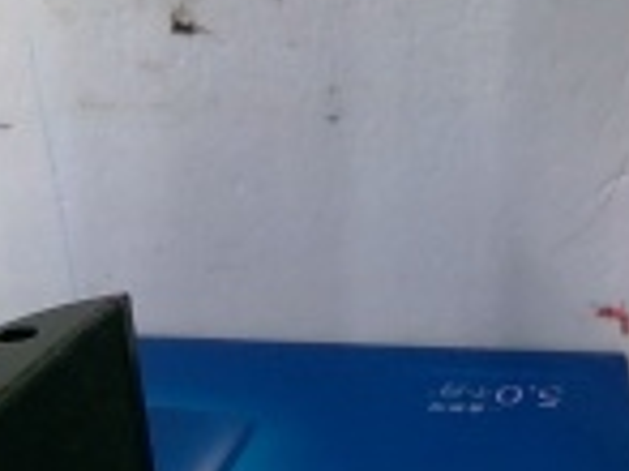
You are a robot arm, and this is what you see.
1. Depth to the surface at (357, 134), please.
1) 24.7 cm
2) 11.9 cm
1) 24.7 cm
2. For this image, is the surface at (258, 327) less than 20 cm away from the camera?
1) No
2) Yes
1) No
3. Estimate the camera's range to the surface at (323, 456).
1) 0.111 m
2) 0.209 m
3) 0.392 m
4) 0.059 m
2) 0.209 m
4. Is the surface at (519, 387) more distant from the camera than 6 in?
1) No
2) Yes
2) Yes
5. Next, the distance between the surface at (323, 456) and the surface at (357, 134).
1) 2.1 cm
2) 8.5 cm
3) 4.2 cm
2) 8.5 cm
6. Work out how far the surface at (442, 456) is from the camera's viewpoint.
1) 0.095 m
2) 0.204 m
2) 0.204 m
